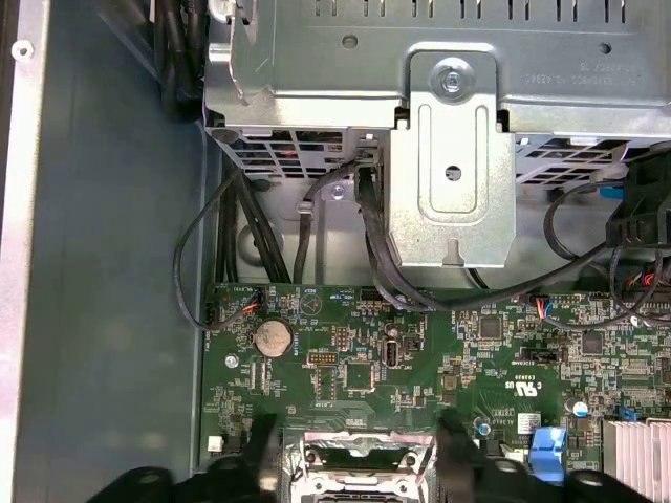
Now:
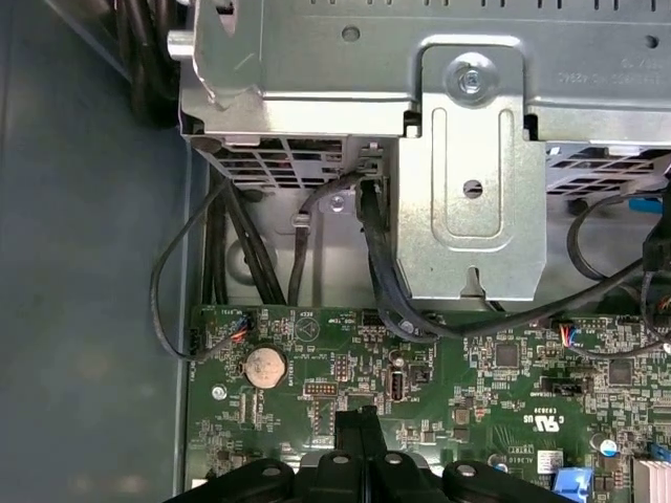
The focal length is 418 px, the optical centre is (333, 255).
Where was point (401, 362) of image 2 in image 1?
[394, 332]
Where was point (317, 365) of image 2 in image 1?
[319, 336]
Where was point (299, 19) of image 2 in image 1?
[306, 29]
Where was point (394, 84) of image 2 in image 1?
[387, 84]
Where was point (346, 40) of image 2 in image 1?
[346, 47]
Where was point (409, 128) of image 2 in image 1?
[399, 121]
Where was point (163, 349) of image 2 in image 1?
[183, 318]
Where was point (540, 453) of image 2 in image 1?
[520, 415]
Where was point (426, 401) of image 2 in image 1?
[417, 369]
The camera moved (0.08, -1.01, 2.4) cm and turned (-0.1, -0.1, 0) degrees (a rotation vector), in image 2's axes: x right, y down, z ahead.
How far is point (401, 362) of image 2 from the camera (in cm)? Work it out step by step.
Match in image 1: (394, 332)
Lens distortion: small
Without the rotation = (394, 332) rotated by (0.1, 0.1, 0) degrees = (395, 331)
Parallax in y = 331 − 362 = -31 px
Pixels from centre = 331 − 255 = 76 px
Depth = (focal length × move down − pixels from centre × move ahead) / parallax = (418 × (-1.01) − 76 × 2.4) / (-31) = (-422.18 − 182.4) / (-31) = -604.58 / (-31) = 19.5 cm
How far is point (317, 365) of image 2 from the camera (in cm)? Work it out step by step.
Match in image 1: (319, 336)
Lens distortion: small
Without the rotation = (319, 336) rotated by (0.1, 0.1, 0) degrees = (320, 335)
Parallax in y = 335 − 365 = -30 px
Pixels from centre = 335 − 255 = 80 px
Depth = (focal length × move down − pixels from centre × move ahead) / parallax = (418 × (-1.01) − 80 × 2.4) / (-30) = (-422.18 − 192) / (-30) = -614.18 / (-30) = 20.5 cm
